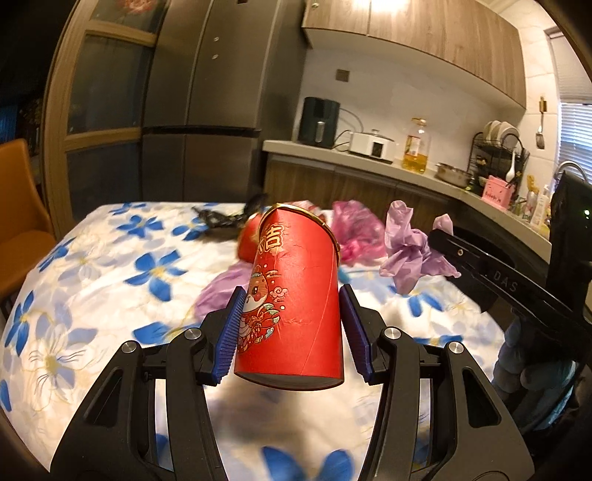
Is the spot at pixel <369, 132> further away from the camera than the spot at pixel <197, 273>? Yes or no?

yes

From the camera's point of view, which is nearer: the spot at pixel <393, 75> or the spot at pixel <223, 358>?

Looks like the spot at pixel <223, 358>.

Which is closer: the spot at pixel <161, 212>, the spot at pixel <423, 369>?

The spot at pixel <423, 369> sits closer.

For this image, determine the depth of the spot at pixel <456, 245>.

The camera is 15.1 centimetres from the spot at pixel <456, 245>.

Give an estimate of the distance between the spot at pixel <456, 245> and the spot at pixel <423, 369>.

Close to 13.2 centimetres.

